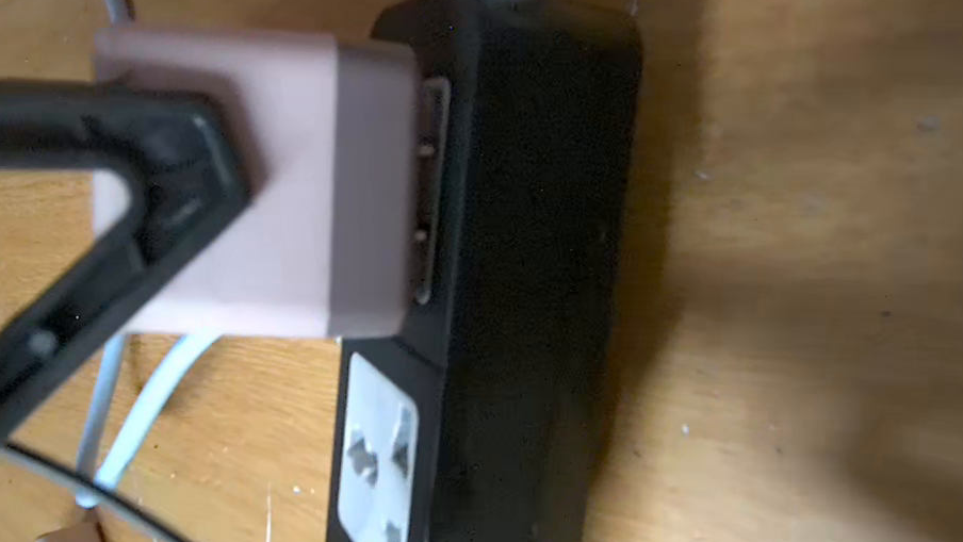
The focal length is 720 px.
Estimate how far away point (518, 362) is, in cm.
11.2
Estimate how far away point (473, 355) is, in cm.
10.9
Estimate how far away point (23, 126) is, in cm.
8.8
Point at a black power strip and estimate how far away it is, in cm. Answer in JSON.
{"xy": [469, 431], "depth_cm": 11.1}
